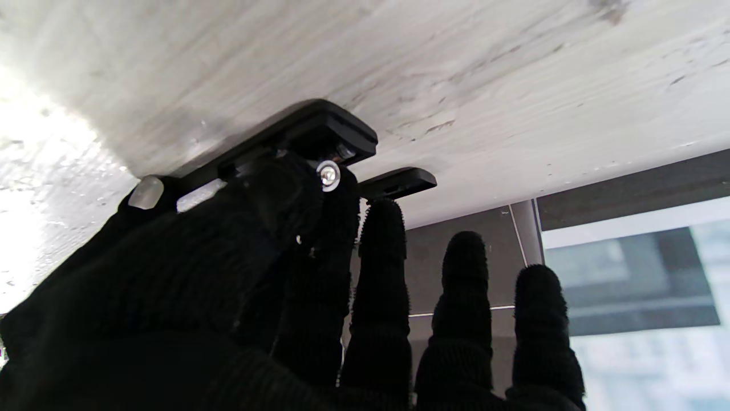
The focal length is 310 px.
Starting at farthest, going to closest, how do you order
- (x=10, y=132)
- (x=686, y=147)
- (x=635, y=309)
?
(x=635, y=309)
(x=686, y=147)
(x=10, y=132)

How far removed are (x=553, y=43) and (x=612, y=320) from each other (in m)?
0.49

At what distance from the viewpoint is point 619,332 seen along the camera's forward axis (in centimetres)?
42.6

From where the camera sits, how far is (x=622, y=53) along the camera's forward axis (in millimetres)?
107

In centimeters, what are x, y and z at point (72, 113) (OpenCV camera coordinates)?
(-8.2, -2.6, 8.6)

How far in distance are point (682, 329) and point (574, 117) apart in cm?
43.4

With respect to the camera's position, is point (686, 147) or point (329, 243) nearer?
point (329, 243)

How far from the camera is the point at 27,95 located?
7.6 centimetres

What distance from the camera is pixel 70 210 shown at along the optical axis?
15.4 cm

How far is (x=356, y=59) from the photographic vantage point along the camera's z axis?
86mm

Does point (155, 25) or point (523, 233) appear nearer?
point (155, 25)

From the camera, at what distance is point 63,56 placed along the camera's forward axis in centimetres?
6.7

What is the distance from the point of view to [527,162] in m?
0.23

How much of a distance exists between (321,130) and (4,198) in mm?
140

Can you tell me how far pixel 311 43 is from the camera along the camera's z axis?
3.03 inches

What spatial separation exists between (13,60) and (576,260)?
0.56 metres

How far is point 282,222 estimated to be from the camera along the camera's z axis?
75 mm

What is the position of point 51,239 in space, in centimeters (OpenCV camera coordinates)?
(-20.3, 2.1, 19.9)

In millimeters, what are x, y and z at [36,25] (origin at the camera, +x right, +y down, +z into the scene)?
(-64, -35, 59)

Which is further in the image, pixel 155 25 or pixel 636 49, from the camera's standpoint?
pixel 636 49

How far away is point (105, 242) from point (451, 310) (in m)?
0.14

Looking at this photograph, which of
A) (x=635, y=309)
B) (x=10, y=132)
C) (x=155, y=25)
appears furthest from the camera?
(x=635, y=309)

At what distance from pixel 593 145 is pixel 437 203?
143mm
